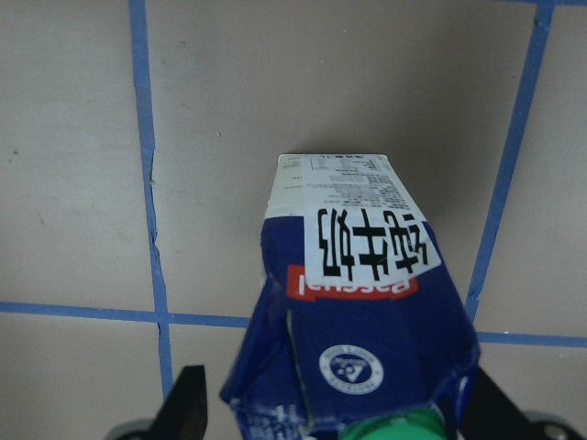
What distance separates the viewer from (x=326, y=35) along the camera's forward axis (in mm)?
253

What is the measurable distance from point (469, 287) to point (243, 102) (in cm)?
21.0

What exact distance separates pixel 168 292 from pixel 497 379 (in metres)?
0.276

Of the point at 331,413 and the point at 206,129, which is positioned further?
the point at 206,129

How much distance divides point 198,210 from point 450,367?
221mm

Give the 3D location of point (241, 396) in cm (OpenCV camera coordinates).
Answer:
(-1.5, 4.9, 11.8)

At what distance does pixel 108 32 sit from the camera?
0.257m

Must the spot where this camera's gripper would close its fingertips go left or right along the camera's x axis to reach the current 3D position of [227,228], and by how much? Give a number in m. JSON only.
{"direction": "left", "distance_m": 0.060}

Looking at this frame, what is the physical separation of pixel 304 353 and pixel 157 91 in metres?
0.209

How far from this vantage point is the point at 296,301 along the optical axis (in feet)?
0.469

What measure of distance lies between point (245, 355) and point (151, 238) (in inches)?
8.13

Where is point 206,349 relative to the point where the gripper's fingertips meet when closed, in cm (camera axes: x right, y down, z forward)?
(-8.5, 4.9, 19.2)

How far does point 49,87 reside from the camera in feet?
0.893

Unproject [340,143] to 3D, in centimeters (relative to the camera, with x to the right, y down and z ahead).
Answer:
(3.0, -5.0, 27.8)

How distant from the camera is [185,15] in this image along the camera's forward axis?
9.90 inches

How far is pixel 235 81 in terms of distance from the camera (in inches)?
10.45

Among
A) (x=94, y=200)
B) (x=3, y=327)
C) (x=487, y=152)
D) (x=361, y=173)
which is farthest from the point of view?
(x=3, y=327)

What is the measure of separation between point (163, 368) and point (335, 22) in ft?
0.978

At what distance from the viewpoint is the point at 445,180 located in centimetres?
28.5

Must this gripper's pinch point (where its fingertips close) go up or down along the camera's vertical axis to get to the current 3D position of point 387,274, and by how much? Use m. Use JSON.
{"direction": "up", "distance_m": 0.038}

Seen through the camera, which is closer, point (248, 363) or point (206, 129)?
point (248, 363)

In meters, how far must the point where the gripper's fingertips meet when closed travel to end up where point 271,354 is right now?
0.042

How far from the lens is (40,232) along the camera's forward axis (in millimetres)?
315

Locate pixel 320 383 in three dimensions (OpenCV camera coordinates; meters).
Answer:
(0.007, 0.045, 0.117)

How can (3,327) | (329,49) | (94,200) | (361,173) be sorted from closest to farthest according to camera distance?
1. (361,173)
2. (329,49)
3. (94,200)
4. (3,327)

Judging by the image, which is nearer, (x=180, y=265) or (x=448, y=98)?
(x=448, y=98)

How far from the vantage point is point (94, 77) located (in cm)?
26.8
